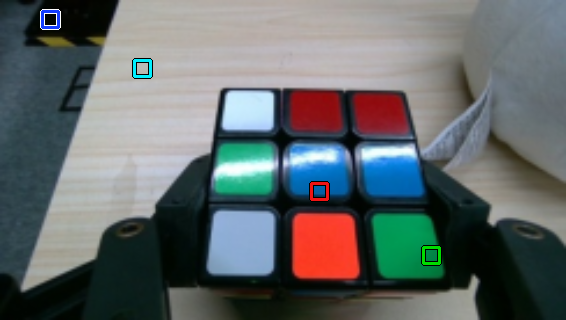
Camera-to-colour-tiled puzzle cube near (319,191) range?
68 mm
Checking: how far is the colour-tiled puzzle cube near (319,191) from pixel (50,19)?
1493 mm
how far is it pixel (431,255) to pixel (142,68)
176 mm
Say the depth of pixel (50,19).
1114 mm
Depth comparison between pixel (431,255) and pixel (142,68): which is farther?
Pixel (142,68)
